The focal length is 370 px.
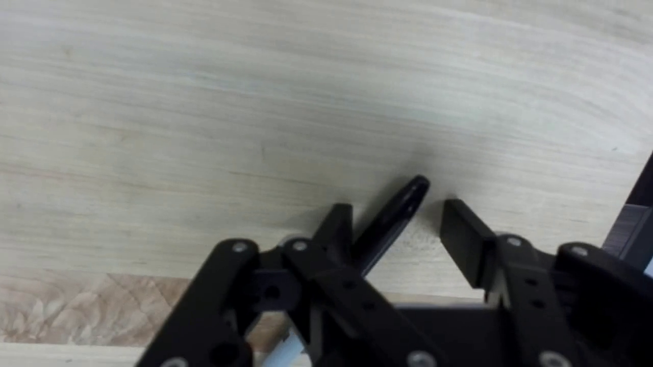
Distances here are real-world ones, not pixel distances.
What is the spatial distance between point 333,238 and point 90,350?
0.135 metres

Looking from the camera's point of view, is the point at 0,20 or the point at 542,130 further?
the point at 542,130

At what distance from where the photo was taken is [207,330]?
85 millimetres

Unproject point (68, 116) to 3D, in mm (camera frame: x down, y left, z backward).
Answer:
(-24, 92, -133)

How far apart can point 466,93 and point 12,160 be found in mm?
172

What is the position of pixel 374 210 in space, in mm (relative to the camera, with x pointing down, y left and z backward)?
(11, -20, -164)

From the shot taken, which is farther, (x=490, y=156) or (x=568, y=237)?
(x=568, y=237)

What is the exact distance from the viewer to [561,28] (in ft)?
0.466

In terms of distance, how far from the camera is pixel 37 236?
150mm

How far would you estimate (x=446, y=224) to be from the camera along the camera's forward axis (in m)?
0.165

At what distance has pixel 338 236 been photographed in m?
0.141

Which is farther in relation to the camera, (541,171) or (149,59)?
(541,171)

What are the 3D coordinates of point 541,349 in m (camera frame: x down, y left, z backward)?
(0.032, -0.041, -0.072)

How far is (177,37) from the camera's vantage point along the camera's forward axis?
12.7cm

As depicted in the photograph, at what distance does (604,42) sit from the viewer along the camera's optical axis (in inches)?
5.75

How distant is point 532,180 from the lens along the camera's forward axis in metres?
0.168

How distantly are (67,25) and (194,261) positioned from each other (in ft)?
0.323

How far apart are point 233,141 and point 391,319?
9.3 cm

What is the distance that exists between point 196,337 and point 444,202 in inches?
4.71

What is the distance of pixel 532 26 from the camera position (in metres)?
0.140

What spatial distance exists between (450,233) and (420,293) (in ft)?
0.139

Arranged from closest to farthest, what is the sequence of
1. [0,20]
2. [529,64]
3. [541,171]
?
[0,20], [529,64], [541,171]

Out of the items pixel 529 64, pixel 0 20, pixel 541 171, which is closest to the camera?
pixel 0 20
